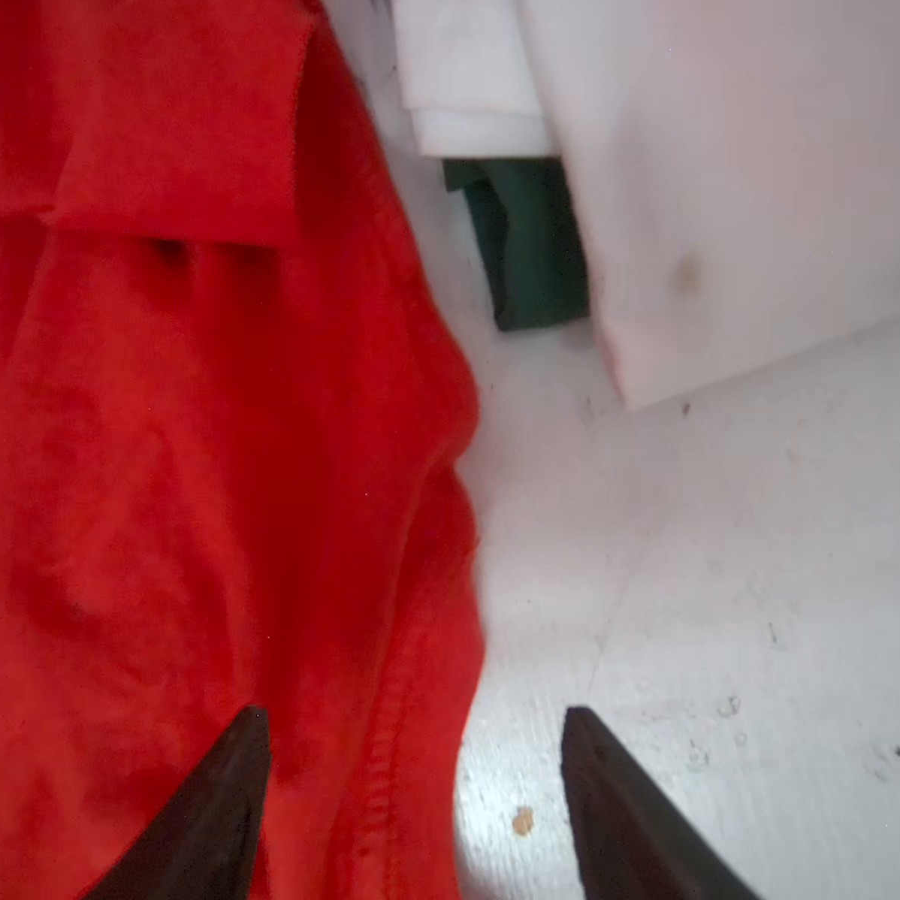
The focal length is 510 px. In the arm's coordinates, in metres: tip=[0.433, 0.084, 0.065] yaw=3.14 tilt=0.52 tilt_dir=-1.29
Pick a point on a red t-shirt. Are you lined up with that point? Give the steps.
Red t-shirt: pixel (98, 397)
Going straight down, the gripper lands at: (429, 648)
Offset right in the picture: about -0.092 m
Offset up in the picture: about 0.065 m
Picture right, in the arm's axes = (cos(yaw), sin(yaw)) = (cos(3.14), sin(3.14)) = (-1.000, 0.002)
Picture up, in the arm's axes = (-sin(yaw), cos(yaw)) = (-0.002, -1.000)
Move = offset right * picture right + offset up * picture up = -0.092 * (-1.000, 0.002) + 0.065 * (-0.002, -1.000) = (0.092, -0.065) m
New position = tip + move = (0.433, 0.084) + (0.092, -0.065) = (0.525, 0.019) m
Length of the move = sqrt(0.092^2 + (-0.065)^2) = 0.113 m
Lined up (within 0.02 m)? 0.113 >= 0.02, so no
